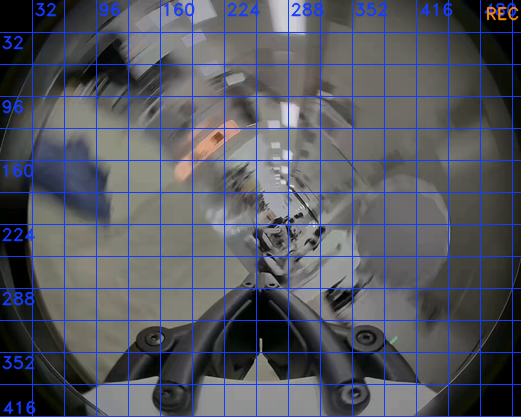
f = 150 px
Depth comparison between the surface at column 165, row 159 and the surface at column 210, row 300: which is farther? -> the surface at column 165, row 159
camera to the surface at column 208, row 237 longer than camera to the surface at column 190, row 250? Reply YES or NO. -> YES
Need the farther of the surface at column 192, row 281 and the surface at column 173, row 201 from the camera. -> the surface at column 173, row 201
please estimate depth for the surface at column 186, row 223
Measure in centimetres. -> 82.6 centimeters
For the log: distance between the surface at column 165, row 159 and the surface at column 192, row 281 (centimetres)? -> 92.1 centimeters
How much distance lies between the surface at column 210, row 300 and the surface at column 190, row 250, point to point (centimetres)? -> 27.1 centimeters
